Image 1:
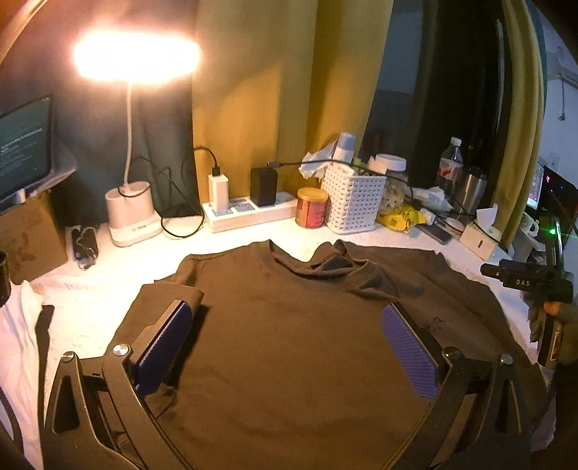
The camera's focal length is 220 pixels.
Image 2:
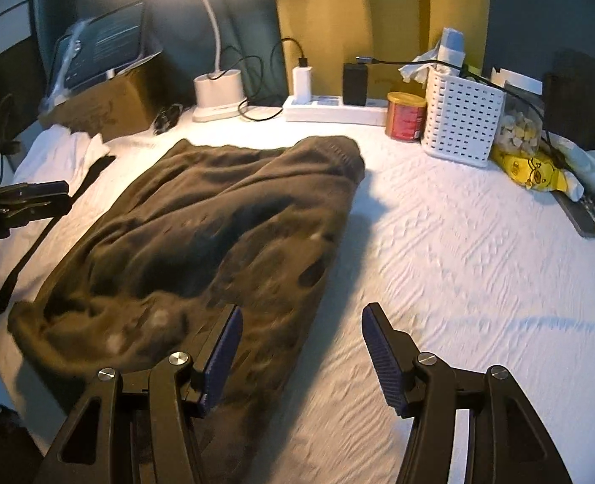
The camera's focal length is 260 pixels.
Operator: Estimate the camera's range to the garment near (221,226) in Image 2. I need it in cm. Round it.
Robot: 17 centimetres
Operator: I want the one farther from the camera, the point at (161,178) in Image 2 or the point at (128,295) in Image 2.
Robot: the point at (161,178) in Image 2
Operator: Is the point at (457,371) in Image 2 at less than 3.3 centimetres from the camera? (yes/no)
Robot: no
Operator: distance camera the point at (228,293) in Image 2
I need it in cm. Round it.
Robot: 16 centimetres
